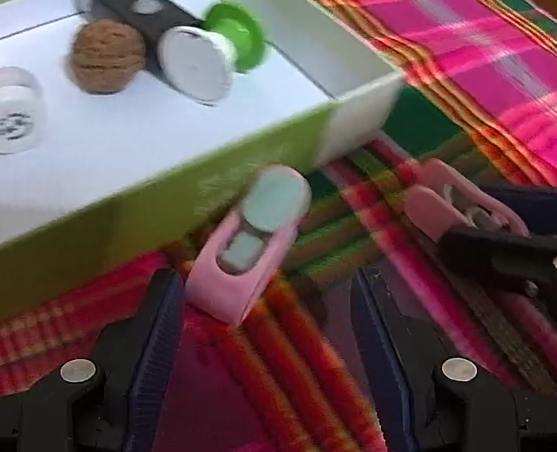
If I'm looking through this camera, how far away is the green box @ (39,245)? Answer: The image puts the green box @ (39,245) at a depth of 10.6 cm.
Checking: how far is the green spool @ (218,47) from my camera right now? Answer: The depth of the green spool @ (218,47) is 15.9 cm.
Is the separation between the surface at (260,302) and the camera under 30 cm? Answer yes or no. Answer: Yes.
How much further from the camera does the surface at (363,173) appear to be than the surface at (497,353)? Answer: With the surface at (497,353) set to zero depth, the surface at (363,173) sits at 3.5 cm.
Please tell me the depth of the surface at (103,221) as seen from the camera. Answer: The depth at the surface at (103,221) is 11.6 cm.
